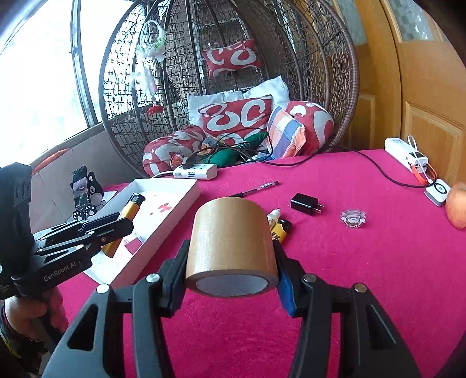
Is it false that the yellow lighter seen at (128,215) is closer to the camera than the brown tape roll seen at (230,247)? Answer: yes
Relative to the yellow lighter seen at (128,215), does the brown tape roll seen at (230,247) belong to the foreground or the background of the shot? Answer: the foreground
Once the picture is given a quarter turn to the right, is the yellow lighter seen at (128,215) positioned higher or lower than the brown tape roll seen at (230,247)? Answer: higher
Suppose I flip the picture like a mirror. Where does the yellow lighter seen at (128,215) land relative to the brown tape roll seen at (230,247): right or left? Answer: right
